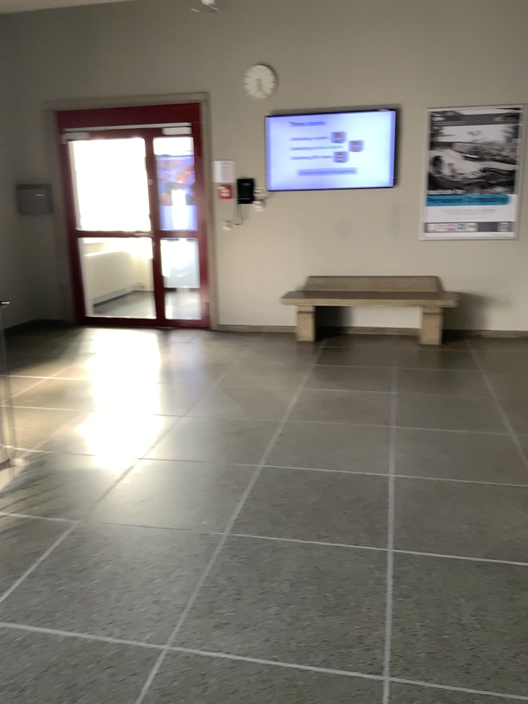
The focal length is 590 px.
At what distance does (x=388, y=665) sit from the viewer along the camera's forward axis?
179 cm

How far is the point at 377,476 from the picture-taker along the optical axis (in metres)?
3.01

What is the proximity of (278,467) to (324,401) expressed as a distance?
1.09 metres

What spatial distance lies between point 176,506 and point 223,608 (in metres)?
0.77

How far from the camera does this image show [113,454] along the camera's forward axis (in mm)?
3363

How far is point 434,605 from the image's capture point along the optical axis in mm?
2047

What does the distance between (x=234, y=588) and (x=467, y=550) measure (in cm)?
95

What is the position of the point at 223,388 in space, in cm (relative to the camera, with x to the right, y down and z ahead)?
(-32, 29, 452)

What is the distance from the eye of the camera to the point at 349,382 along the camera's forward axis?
4551 millimetres

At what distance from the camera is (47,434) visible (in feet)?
12.0

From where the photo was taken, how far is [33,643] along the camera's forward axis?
1933 mm

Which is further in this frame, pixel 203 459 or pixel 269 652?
pixel 203 459

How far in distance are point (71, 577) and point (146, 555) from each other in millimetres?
291

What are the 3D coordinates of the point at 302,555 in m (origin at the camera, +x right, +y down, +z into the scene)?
(0.15, 0.82, 2.35)

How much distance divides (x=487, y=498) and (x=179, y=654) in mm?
1618

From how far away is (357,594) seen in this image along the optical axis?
211cm

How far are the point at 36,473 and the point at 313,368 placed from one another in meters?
2.48

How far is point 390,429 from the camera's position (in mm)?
3623

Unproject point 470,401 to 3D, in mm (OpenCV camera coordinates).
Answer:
(1413, 355, 4059)
